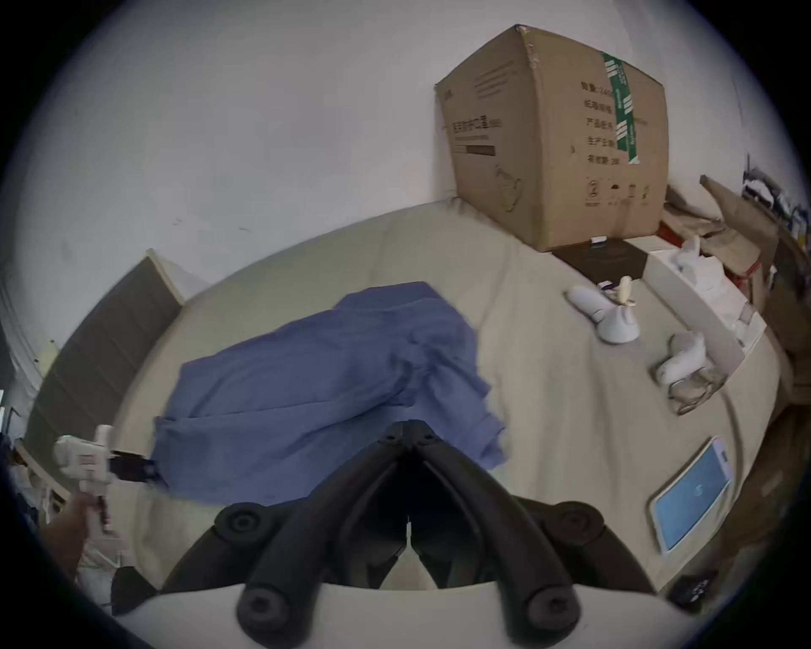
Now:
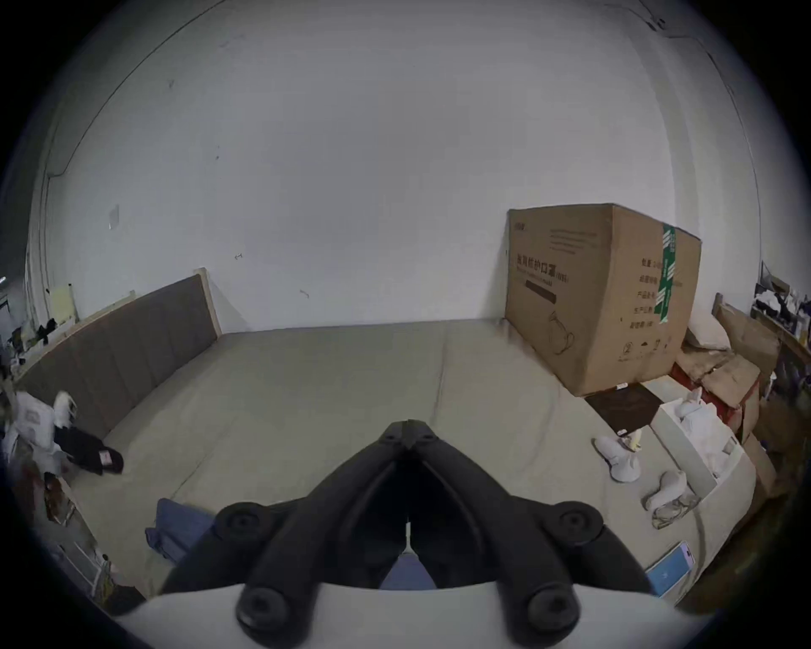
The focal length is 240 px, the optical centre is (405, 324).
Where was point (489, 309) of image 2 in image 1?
[438, 191]
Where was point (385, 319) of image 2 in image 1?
[330, 228]
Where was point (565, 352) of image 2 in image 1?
[517, 203]
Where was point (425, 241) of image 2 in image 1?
[348, 136]
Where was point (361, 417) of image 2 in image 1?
[292, 318]
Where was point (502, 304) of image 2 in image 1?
[453, 184]
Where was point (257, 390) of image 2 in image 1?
[209, 331]
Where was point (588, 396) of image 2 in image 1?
[555, 249]
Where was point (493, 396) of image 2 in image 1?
[436, 263]
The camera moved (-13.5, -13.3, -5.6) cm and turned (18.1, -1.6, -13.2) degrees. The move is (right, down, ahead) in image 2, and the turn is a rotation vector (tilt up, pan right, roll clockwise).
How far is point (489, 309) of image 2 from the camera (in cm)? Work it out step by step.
In image 1: (438, 191)
Lens distortion: too large to triangulate
Depth ≈ 107.7 cm
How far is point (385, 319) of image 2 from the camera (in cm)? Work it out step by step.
In image 1: (330, 228)
Lens distortion: too large to triangulate
Depth ≈ 108.9 cm
